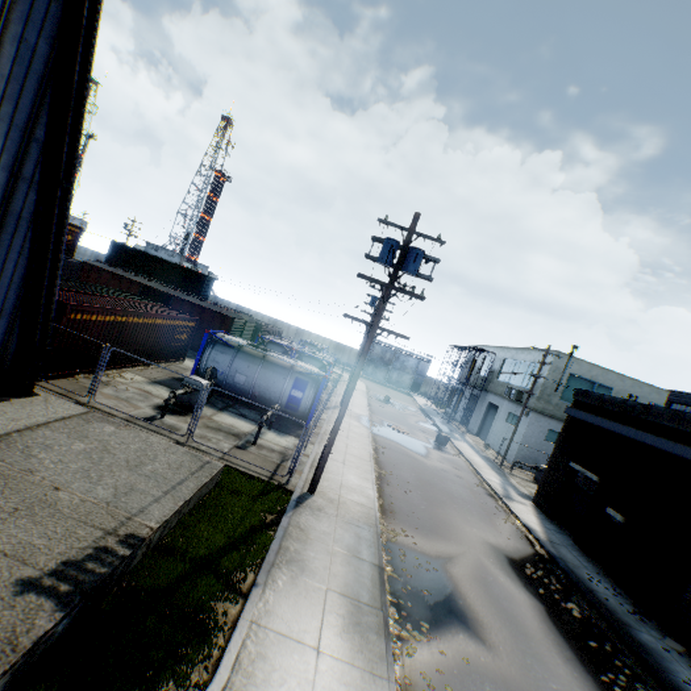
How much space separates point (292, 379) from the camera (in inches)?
866

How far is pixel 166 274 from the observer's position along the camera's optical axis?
48094 millimetres

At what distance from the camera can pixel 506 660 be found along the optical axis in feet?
31.9

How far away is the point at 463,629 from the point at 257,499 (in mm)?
6230

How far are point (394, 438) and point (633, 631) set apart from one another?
1684 cm

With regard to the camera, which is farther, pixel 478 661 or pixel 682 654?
pixel 682 654

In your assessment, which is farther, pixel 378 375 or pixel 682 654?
pixel 378 375

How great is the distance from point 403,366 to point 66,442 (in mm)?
61634

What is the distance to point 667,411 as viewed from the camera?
693 inches

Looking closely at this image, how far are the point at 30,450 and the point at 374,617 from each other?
8.48 meters

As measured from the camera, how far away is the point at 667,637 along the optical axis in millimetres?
13770

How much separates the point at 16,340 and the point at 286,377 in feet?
40.9

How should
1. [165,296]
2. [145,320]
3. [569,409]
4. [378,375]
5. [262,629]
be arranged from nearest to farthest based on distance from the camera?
[262,629]
[145,320]
[569,409]
[165,296]
[378,375]

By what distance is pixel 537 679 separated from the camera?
9.46 m

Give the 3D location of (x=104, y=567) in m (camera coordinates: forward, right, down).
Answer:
(6.74, -3.97, 3.66)

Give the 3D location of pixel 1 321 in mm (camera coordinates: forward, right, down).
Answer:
(10492, -8862, -604)

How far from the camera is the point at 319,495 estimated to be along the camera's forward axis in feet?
46.7

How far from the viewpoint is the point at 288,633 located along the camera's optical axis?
7618mm

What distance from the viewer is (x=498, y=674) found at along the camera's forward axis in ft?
29.9

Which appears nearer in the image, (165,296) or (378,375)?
(165,296)

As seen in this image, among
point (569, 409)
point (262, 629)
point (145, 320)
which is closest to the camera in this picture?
point (262, 629)

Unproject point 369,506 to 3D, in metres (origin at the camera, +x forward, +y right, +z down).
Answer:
(15.02, 0.81, 5.74)

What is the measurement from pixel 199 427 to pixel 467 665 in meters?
11.6
